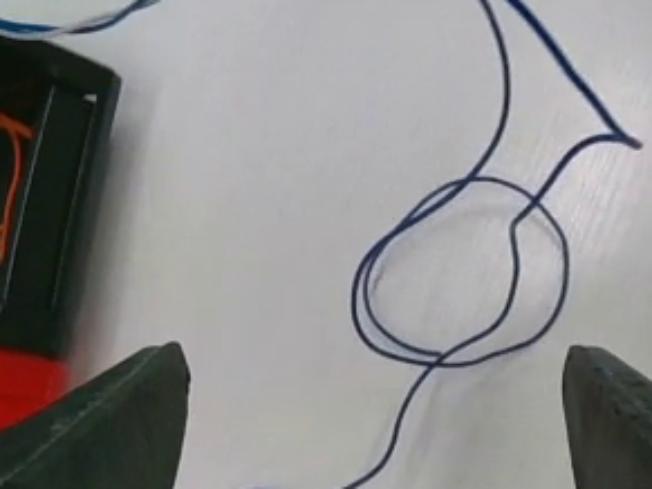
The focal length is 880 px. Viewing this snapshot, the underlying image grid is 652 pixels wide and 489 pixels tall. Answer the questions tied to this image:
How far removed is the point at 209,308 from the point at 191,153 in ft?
0.227

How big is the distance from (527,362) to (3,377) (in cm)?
18.6

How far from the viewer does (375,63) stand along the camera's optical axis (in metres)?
0.370

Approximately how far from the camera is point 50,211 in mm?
343

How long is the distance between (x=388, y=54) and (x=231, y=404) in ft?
0.515

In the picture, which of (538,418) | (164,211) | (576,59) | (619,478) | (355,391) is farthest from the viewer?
(164,211)

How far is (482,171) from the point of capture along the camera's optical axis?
34.3cm

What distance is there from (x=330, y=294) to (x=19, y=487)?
25.4 centimetres

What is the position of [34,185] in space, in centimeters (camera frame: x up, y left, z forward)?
(2.2, 10.9, 34.1)

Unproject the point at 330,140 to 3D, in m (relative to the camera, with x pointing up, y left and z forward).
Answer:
(0.043, -0.003, 0.364)

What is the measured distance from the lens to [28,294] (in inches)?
13.03

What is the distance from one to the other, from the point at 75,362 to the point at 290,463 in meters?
0.100

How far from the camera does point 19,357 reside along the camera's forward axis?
321 mm

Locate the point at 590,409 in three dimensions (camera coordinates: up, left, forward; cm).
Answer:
(-2.4, -3.8, 12.4)

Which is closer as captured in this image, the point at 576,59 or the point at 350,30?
the point at 576,59

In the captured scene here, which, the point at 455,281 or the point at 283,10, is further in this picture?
the point at 283,10

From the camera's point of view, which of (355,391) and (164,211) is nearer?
(355,391)

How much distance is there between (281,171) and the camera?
14.37 inches

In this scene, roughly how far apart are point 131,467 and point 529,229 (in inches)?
9.30

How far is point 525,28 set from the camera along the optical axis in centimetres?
35.8

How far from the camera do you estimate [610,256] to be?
0.319 meters

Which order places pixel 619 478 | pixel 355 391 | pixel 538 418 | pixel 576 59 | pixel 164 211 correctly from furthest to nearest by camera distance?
pixel 164 211, pixel 576 59, pixel 355 391, pixel 538 418, pixel 619 478

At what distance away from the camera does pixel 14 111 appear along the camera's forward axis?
386mm
